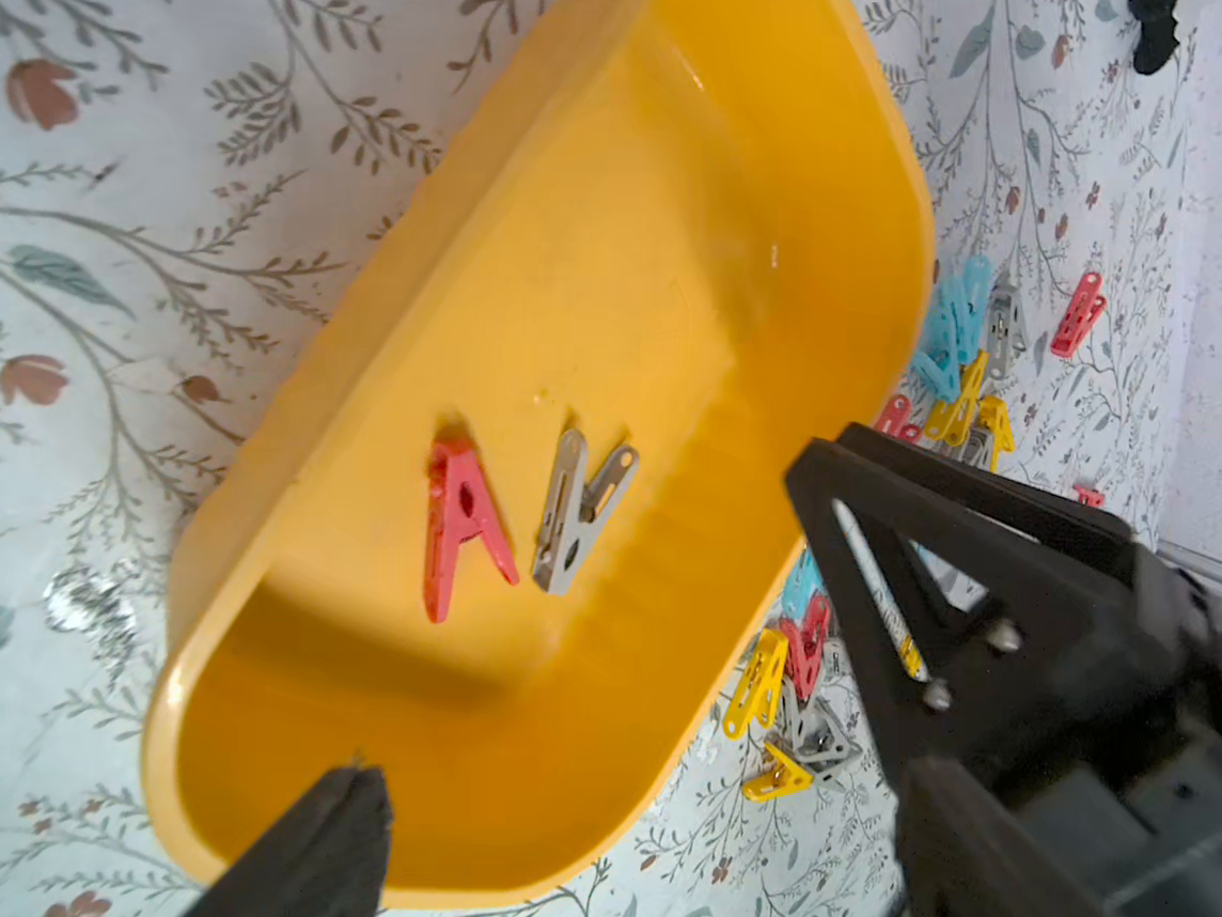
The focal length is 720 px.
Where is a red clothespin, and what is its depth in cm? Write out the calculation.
Position in the image: (1091, 304)
Opposite edges: (1063, 357), (1100, 276)
Size in the image = √((1100 − 1063)² + (357 − 276)²) = 89 px
Real size ≈ 5.9 cm
Distance = focal length × real size / size in the image = 720 × 5.9 / 89 = 47.7 cm
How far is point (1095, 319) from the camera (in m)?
0.508
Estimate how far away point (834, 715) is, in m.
0.455
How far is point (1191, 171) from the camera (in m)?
0.573
